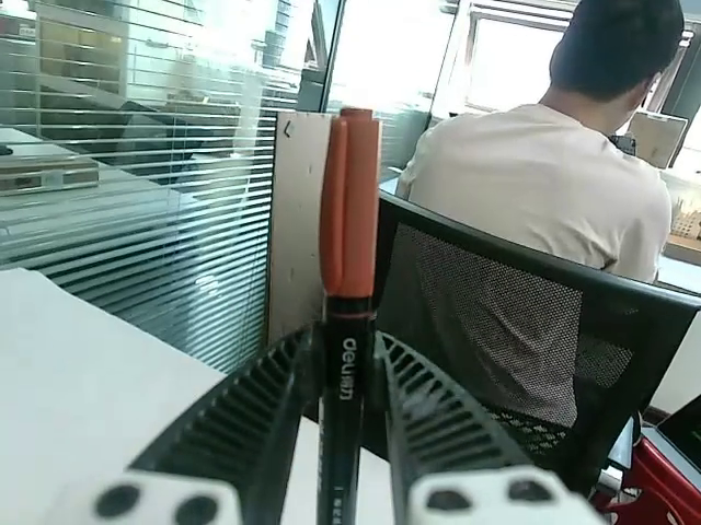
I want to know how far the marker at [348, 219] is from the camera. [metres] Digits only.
0.122
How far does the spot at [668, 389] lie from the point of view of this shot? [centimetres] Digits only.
192.1
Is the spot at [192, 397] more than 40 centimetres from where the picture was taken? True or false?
true
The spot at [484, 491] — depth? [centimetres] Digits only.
7.9
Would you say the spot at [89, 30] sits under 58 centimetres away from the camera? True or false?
false
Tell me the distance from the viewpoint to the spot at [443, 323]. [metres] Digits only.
0.775
